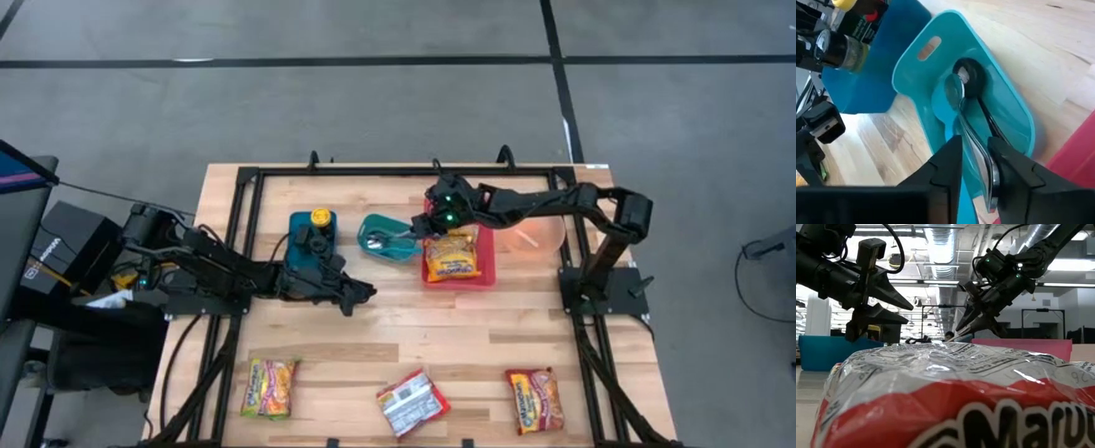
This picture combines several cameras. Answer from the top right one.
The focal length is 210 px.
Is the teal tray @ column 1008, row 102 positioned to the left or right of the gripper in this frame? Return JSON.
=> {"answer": "right"}
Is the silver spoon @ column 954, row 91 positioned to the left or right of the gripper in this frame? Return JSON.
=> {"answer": "left"}
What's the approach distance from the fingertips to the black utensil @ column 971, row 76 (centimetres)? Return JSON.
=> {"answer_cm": 11.1}
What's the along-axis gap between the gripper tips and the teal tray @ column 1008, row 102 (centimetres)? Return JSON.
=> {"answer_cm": 9.1}
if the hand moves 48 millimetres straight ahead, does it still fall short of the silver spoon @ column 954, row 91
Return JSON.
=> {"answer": true}
